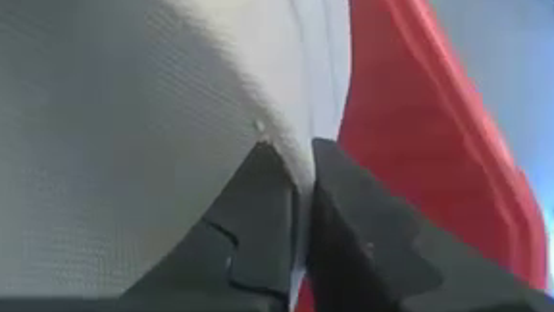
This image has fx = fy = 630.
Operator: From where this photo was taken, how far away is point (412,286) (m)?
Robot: 0.065 meters
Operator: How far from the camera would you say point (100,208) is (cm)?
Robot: 13.0 centimeters
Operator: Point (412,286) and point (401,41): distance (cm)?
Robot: 29.9 centimeters
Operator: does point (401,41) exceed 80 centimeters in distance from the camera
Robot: no
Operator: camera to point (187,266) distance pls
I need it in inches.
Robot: 2.7 inches
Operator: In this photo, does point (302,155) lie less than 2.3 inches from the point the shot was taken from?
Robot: no
